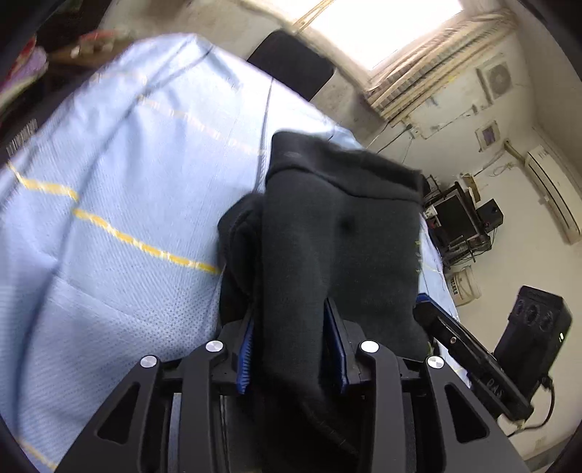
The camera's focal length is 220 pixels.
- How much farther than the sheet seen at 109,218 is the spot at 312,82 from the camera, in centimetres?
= 88
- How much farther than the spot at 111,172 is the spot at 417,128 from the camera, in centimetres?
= 114
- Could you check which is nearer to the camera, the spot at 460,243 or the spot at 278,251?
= spot at 278,251
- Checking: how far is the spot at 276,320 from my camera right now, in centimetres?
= 9
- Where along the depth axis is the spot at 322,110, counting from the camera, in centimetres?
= 118
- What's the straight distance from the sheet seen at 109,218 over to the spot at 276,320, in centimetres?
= 12
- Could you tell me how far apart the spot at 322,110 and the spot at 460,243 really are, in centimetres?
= 134
